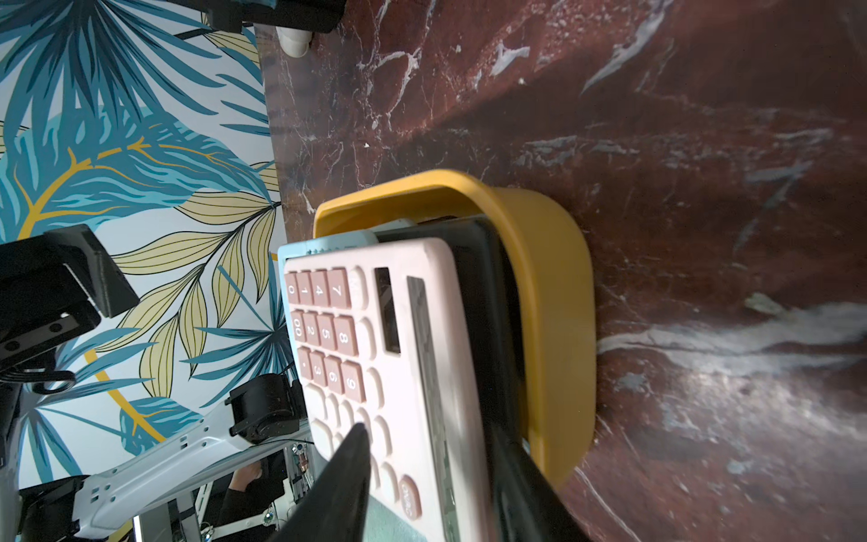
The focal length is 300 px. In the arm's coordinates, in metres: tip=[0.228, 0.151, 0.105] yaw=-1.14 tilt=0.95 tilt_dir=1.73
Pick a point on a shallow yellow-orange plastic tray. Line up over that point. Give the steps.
Shallow yellow-orange plastic tray: pixel (554, 281)
Where the gripper would land: (446, 429)
Gap right in the image ≈ 0.008 m
Gap up in the image ≈ 0.043 m
Image right, in the arm's axes = (cos(yaw), sin(yaw)) = (cos(-1.14), sin(-1.14)) = (0.418, -0.909)
Image up, in the arm's axes = (-sin(yaw), cos(yaw)) = (0.909, 0.418)
Move = gap right × image right + gap up × image up = 0.008 × (0.418, -0.909) + 0.043 × (0.909, 0.418) = (0.042, 0.011) m
Target = tip + move = (0.228, 0.151) + (0.042, 0.011) = (0.270, 0.162) m
Length of the move = √(0.042² + 0.011²) = 0.043 m
Lined up to begin with (within 0.02 m)? 0.043 ≥ 0.02, so no
